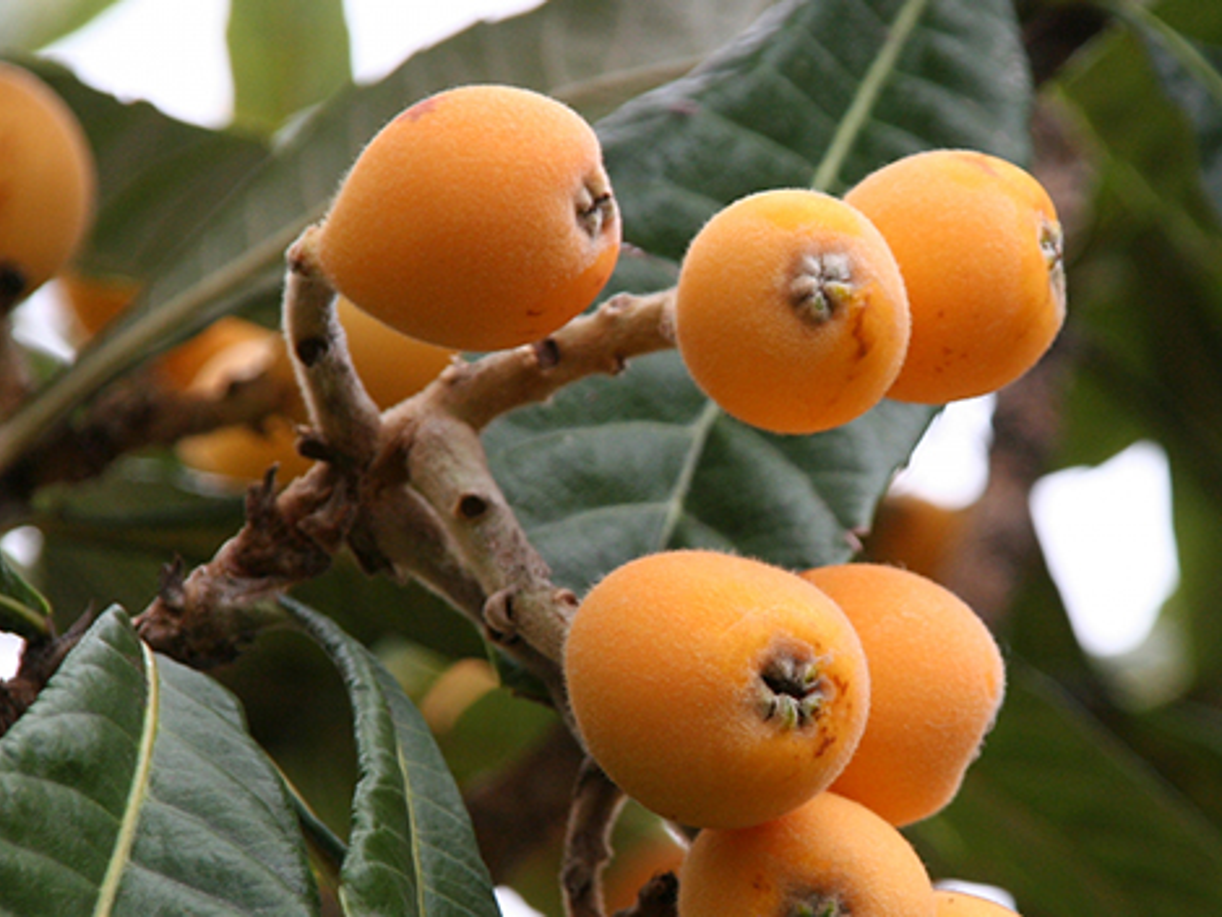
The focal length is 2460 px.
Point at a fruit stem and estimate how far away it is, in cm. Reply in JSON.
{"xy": [326, 358], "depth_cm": 31.4}
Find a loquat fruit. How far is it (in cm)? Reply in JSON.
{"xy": [475, 220], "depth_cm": 29.6}
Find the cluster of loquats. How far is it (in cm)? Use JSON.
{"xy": [874, 290], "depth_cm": 29.8}
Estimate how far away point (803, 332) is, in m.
0.297
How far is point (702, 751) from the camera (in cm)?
28.5
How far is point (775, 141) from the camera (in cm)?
41.3
